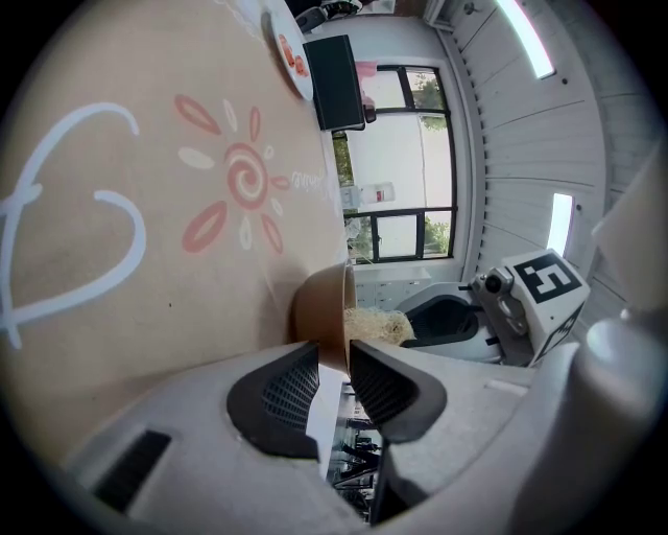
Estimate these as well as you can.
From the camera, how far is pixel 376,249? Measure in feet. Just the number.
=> 9.8
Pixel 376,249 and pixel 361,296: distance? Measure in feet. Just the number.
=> 3.2
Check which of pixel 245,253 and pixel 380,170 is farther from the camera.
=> pixel 380,170
